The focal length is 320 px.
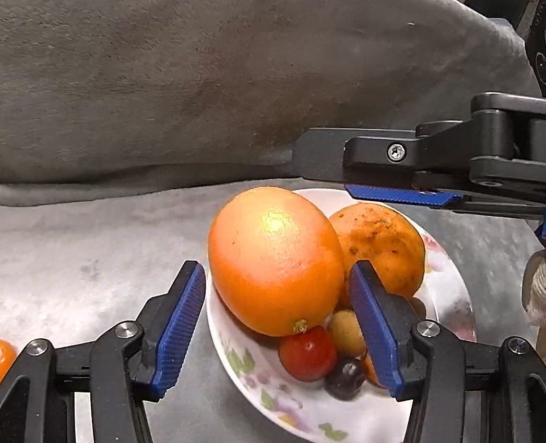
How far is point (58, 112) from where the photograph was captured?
153 mm

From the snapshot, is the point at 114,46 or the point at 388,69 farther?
the point at 388,69

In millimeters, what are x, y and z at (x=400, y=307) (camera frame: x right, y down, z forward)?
(39, 27, 91)

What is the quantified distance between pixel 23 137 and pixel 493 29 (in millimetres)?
427

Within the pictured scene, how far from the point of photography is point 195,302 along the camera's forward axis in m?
0.11

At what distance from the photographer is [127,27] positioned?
132mm

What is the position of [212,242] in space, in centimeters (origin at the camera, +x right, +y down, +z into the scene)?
(-2.8, 1.0, 14.6)

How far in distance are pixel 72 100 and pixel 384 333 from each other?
193mm

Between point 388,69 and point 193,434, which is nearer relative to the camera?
point 193,434

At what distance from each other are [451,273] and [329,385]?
12.5cm

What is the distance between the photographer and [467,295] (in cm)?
19.7

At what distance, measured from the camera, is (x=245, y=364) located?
5.79 inches

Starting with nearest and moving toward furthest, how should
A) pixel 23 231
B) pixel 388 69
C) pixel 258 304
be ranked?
pixel 258 304, pixel 23 231, pixel 388 69

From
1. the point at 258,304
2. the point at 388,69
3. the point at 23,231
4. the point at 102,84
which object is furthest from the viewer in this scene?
the point at 388,69

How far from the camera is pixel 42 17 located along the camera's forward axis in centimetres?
10.6

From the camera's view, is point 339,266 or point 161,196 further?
point 161,196

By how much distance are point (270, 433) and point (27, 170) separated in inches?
9.21

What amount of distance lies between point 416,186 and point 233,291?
0.281ft

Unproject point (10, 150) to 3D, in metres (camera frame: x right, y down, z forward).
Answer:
(-0.179, -0.041, 0.159)

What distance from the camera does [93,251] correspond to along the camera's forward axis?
0.19 meters

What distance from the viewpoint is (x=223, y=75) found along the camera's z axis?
0.18m

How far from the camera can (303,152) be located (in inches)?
4.29

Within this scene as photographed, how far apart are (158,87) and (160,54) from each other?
2.1 cm
